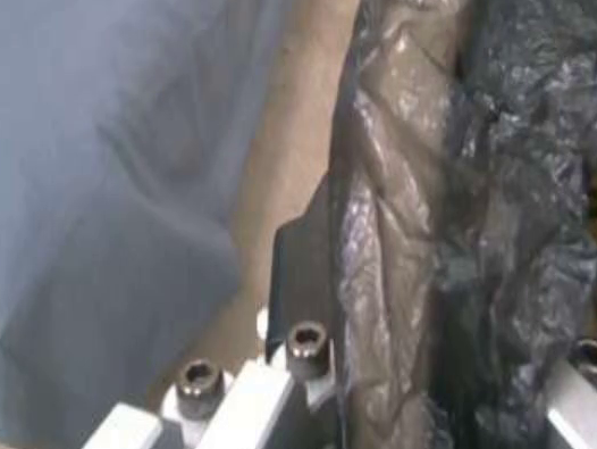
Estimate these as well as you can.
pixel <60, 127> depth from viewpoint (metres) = 0.347
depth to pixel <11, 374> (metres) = 0.339
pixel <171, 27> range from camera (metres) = 0.432
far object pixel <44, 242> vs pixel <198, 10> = pixel <198, 10>
